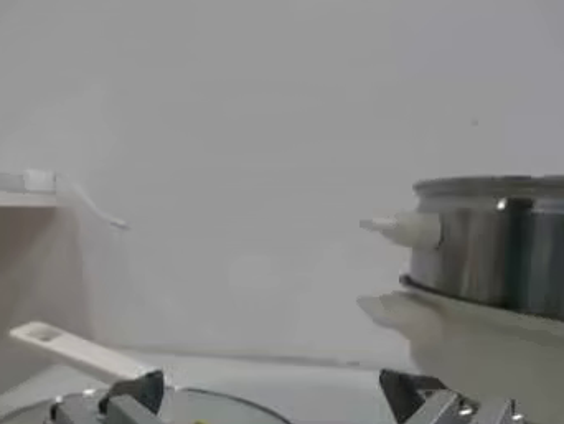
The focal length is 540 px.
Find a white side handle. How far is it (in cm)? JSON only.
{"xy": [411, 230], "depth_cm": 36.6}
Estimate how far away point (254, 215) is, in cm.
73.1
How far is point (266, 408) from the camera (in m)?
0.556
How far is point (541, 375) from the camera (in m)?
0.287
